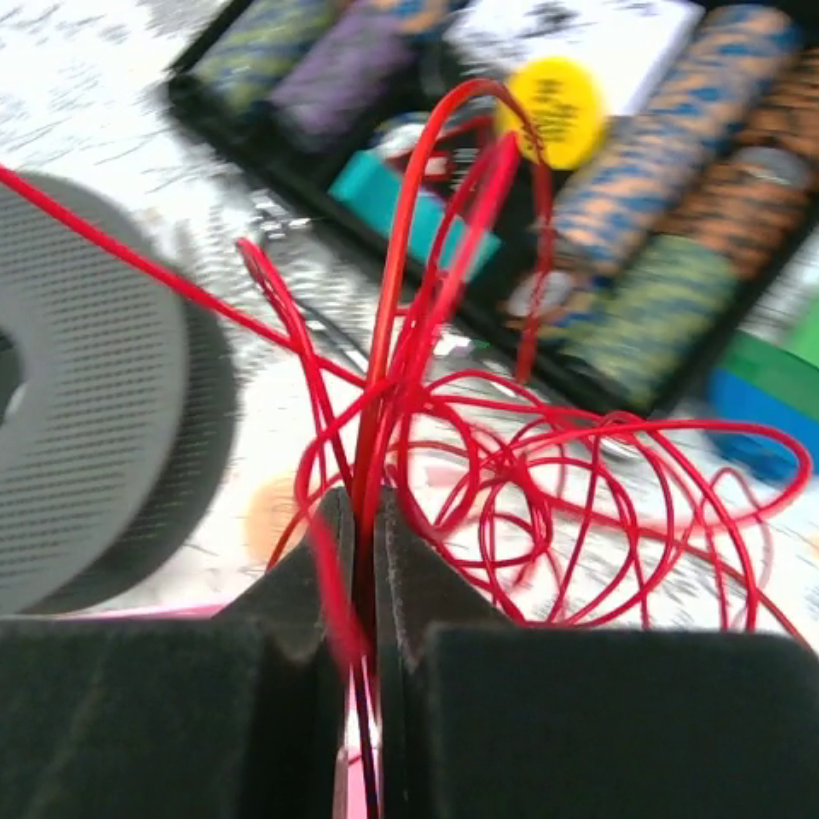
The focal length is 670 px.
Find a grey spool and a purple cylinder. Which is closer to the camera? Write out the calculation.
Grey spool: at (7, 499), depth ≈ 26.7 cm
Purple cylinder: at (345, 72), depth ≈ 31.3 cm
Depths: 26.7 < 31.3
Closer to the camera: grey spool
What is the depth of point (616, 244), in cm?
27.8
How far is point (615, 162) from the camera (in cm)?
28.2
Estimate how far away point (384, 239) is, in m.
0.30
